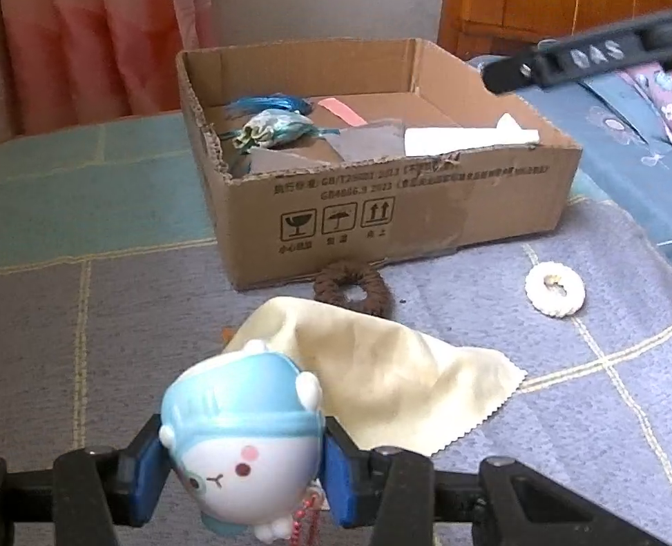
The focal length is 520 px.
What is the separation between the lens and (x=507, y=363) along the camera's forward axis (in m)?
0.273

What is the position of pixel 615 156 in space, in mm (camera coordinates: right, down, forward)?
(512, -213, 815)

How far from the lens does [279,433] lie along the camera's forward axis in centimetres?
11.6

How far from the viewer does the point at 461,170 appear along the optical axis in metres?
0.298

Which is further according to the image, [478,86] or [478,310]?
[478,86]

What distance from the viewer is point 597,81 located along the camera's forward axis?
991mm

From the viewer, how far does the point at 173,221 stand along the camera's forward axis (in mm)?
341

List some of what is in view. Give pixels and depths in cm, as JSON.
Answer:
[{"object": "round blue-and-white squishy toy", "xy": [241, 449], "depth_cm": 11.2}]

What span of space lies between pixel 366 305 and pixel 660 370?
0.205 meters

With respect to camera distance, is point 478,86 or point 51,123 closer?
point 478,86

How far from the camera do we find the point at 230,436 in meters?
0.112

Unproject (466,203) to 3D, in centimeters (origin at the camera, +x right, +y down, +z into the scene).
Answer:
(8.3, -4.4, 31.7)

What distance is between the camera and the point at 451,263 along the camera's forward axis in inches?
13.19

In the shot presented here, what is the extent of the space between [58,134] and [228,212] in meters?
0.286

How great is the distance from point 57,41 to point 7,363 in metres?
0.542

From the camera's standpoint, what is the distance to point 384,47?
488 mm

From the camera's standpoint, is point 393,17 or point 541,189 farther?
point 393,17
